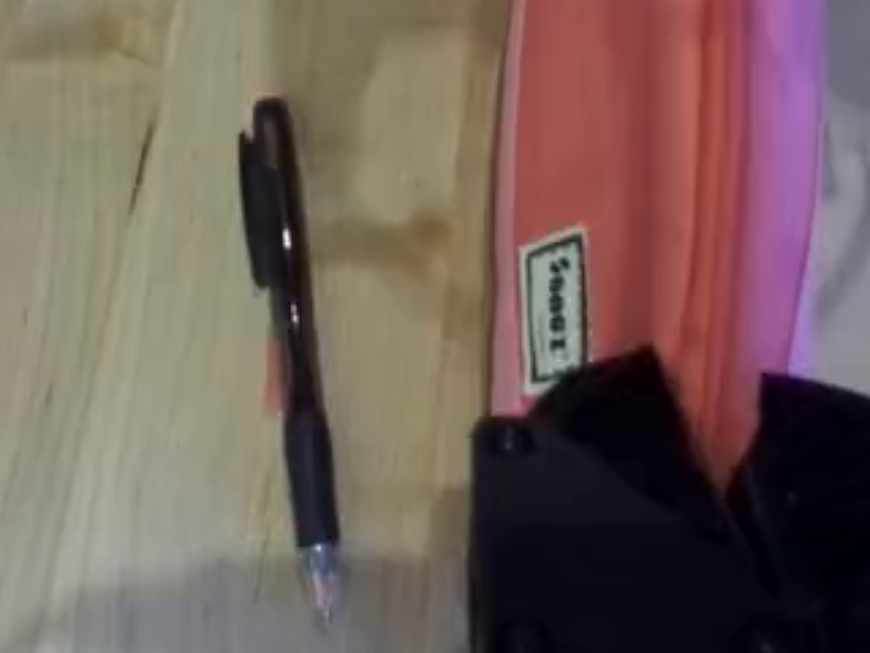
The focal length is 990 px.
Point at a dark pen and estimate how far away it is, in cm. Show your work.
Pixel: (273, 199)
Edges: (260, 103), (321, 622)
Size in pixels = √((321 − 260)² + (622 − 103)²) = 523 px
Actual size ≈ 14.3 cm
Distance = focal length × actual size / size in pixels = 990 × 14.3 / 523 = 27.1 cm
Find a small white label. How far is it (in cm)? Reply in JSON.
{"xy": [555, 257], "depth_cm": 21.8}
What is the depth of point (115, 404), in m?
0.261
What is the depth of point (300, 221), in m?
0.279
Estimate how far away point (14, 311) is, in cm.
27.0
